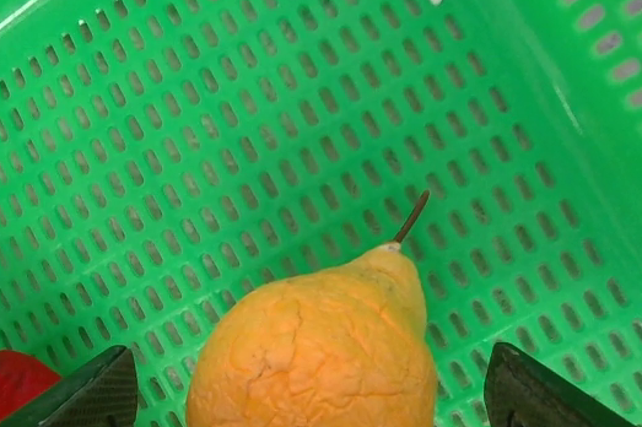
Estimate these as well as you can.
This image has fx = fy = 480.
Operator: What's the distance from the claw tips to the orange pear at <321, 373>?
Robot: 14mm
